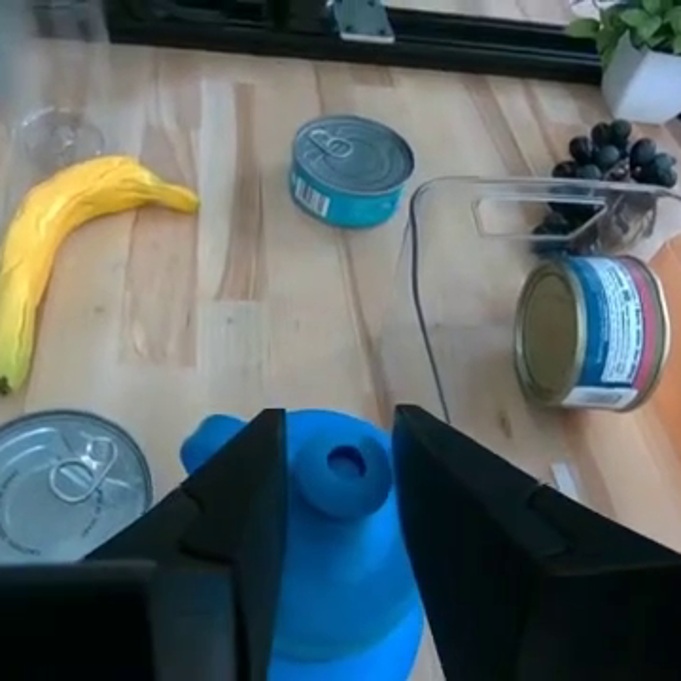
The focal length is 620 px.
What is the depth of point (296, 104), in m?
0.505
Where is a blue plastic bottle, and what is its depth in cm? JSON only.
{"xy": [349, 617], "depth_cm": 10.7}
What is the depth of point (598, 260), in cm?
31.6
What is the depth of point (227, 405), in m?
0.330
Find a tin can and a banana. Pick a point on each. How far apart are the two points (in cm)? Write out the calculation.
Tin can: pixel (354, 157), depth ~ 42.3 cm
Banana: pixel (104, 186), depth ~ 38.0 cm
Difference in the image plane ~ 16.1 cm
Depth difference = 42.3 - 38.0 = 4.3 cm
Straight-line distance = sqrt(difference in the image plane**2 + depth difference**2) = sqrt(16.1**2 + 4.3**2) = 16.7 cm
